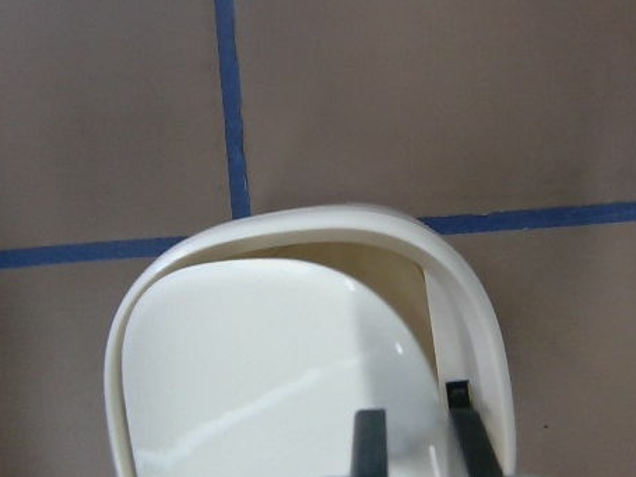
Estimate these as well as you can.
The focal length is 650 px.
| depth reading for the lid at (269, 383) | 20.3 cm |
| d(the point at (543, 390), the lid at (269, 383)) | 18.6 cm |
| which nearer the point at (280, 197) or the point at (368, 234) | the point at (368, 234) |
| closest between the point at (193, 276) and the point at (543, 390) | the point at (193, 276) |
| the point at (417, 21) vs the point at (338, 466) nearer | the point at (338, 466) |
| camera range to the point at (464, 9) | 31.2 cm |
